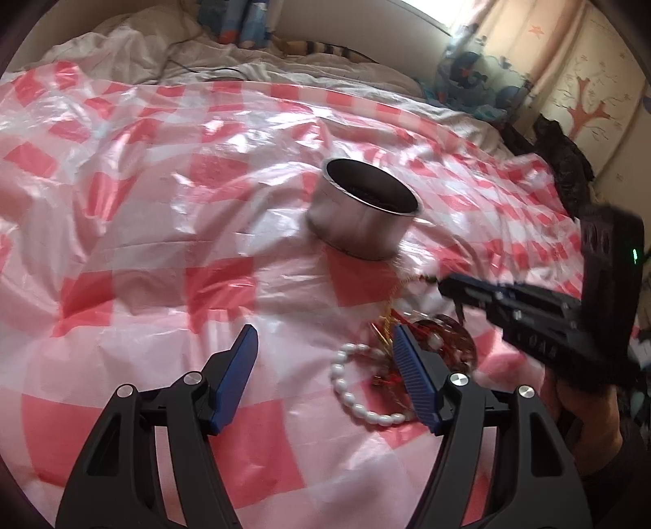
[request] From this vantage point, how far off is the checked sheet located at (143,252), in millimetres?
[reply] 142 mm
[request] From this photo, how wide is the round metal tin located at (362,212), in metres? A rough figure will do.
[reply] 0.09 m
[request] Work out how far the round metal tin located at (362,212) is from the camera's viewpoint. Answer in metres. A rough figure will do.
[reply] 0.18 m
